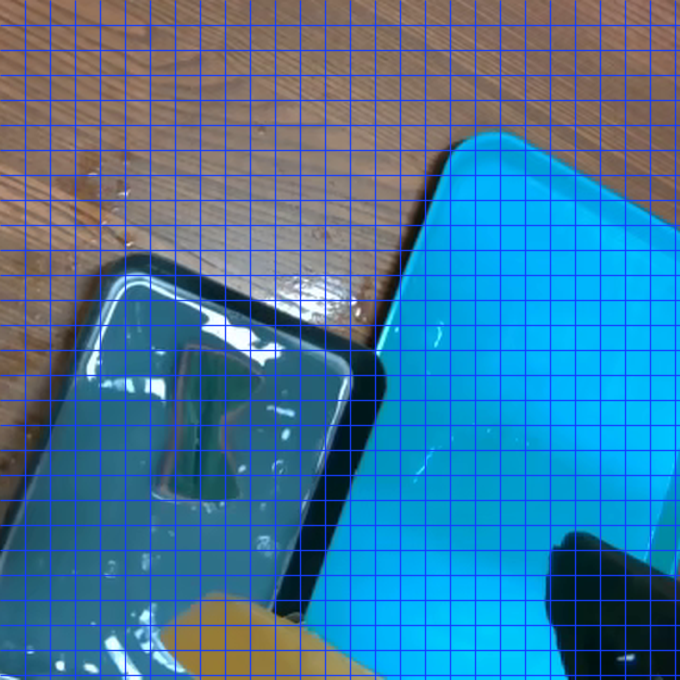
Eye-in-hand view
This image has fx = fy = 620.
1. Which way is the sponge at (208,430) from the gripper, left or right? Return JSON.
{"estimate": "left"}
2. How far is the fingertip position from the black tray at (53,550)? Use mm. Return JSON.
{"estimate_mm": 308}
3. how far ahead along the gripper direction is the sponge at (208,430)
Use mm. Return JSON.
{"estimate_mm": 255}
